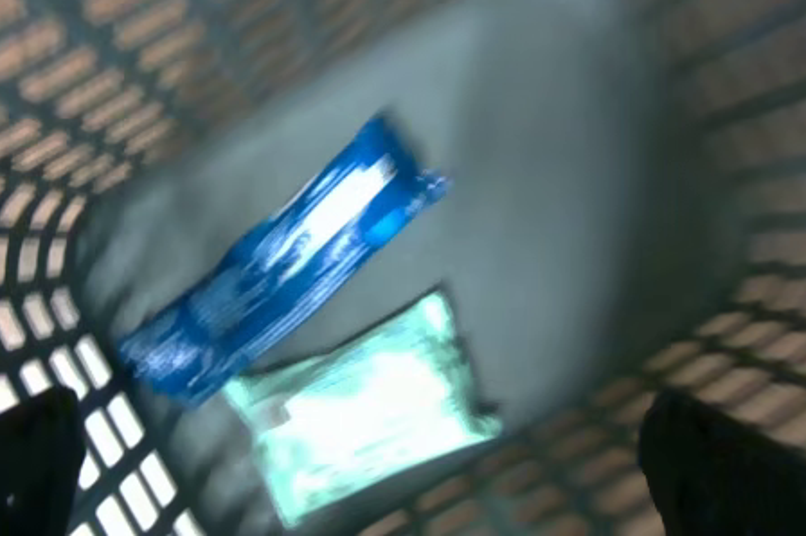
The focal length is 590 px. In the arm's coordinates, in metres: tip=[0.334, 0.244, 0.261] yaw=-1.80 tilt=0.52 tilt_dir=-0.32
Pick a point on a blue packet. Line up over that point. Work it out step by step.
Blue packet: at (301, 254)
Where the gripper would land: (334, 299)
Offset right in the picture ≈ -0.018 m
Offset up in the picture ≈ 0.026 m
Picture right, in the arm's axes = (cos(yaw), sin(yaw)) = (cos(-1.80), sin(-1.80)) = (-0.227, -0.974)
Picture up, in the arm's axes = (-sin(yaw), cos(yaw)) = (0.974, -0.227)
Move = offset right × picture right + offset up × picture up = -0.018 × (-0.227, -0.974) + 0.026 × (0.974, -0.227) = (0.029, 0.012) m
Target = tip + move = (0.334, 0.244) + (0.029, 0.012) = (0.363, 0.256) m
Length of the move = √(0.029² + 0.012²) = 0.031 m
Lined up already (within 0.02 m)? 0.031 ≥ 0.02, so no
